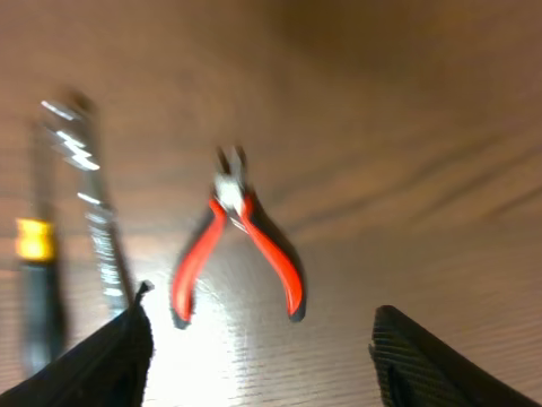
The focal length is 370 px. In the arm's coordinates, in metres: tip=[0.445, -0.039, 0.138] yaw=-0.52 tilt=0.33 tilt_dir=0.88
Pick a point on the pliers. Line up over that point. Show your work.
Pliers: at (234, 205)
Going straight down, the gripper lands at: (248, 233)
Offset right in the image ≈ -0.009 m
Offset up in the image ≈ 0.018 m
Image right, in the arm's axes = (cos(yaw), sin(yaw)) = (cos(-0.52), sin(-0.52)) = (0.868, -0.497)
Image up, in the arm's axes = (-sin(yaw), cos(yaw)) = (0.497, 0.868)
Move = offset right × image right + offset up × image up = -0.009 × (0.868, -0.497) + 0.018 × (0.497, 0.868) = (0.001, 0.020) m
Target = tip + move = (0.445, -0.039) + (0.001, 0.020) = (0.446, -0.019) m
Distance to move = √(0.001² + 0.020²) = 0.02002 m
Lined up before the move (within 0.02 m)? 0.02002 ≥ 0.02, so no
